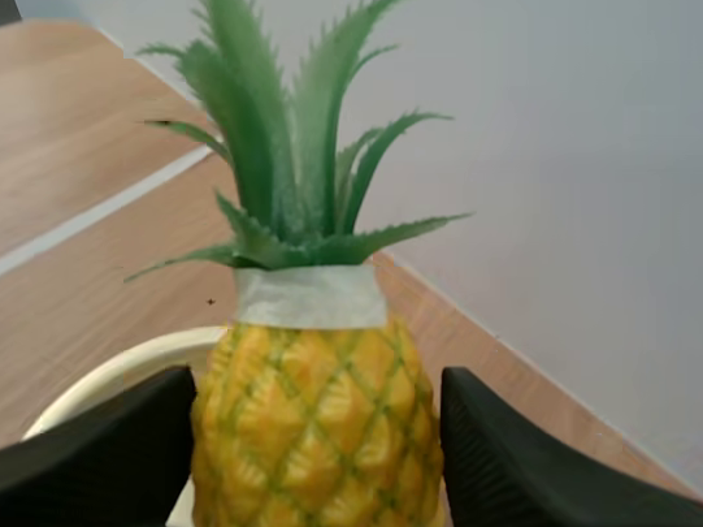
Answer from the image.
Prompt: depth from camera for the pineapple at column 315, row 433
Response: 90 mm.

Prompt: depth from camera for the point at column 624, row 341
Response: 281 mm.

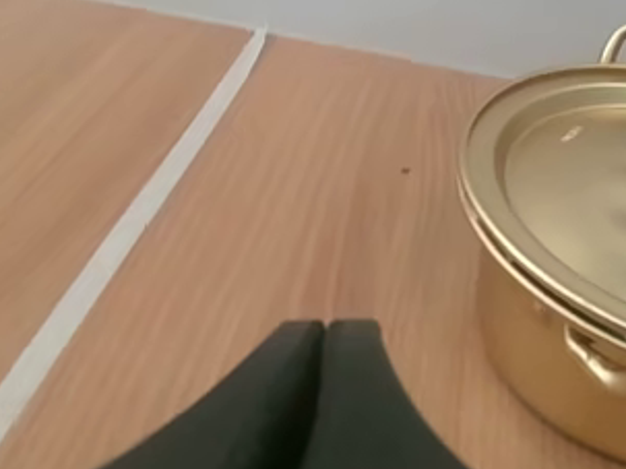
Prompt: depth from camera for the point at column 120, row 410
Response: 275 mm.

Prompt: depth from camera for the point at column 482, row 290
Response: 292 mm.

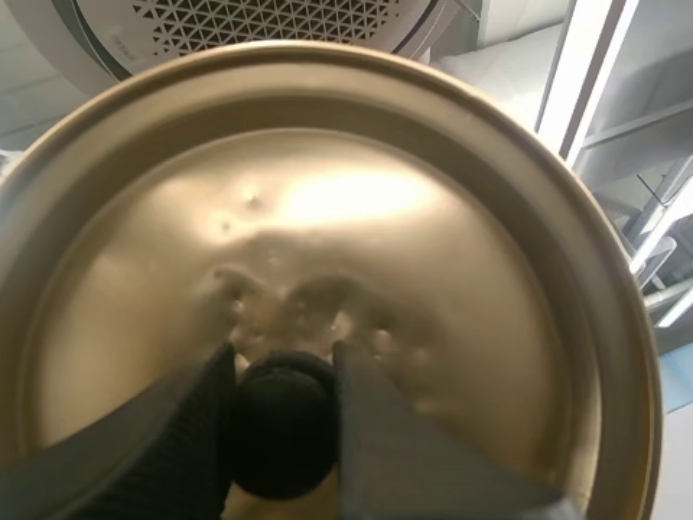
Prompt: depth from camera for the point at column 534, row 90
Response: 2599 mm.

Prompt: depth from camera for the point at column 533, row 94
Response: 2588 mm.

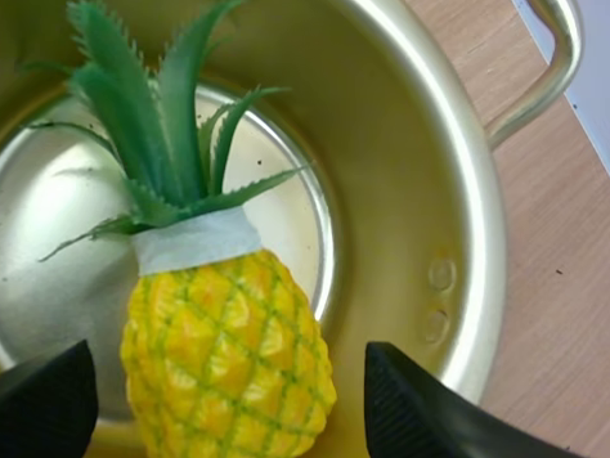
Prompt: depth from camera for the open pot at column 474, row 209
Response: 130 mm.

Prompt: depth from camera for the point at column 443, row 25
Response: 229 mm.

